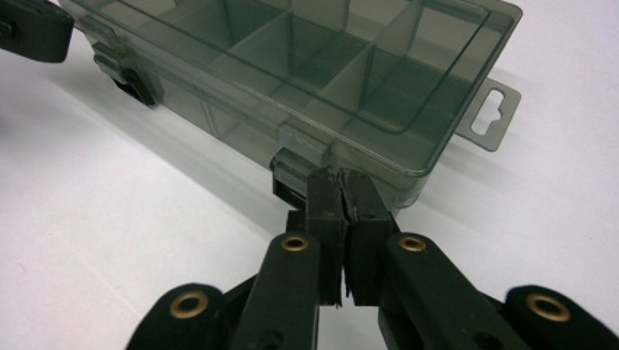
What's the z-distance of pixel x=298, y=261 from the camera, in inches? ~2.4in
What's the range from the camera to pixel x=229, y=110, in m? ~0.133m
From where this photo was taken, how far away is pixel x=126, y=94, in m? ~0.186m
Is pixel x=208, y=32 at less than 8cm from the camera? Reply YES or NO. NO
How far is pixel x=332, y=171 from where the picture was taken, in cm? ~10.3cm
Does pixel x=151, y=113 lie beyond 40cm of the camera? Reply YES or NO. NO
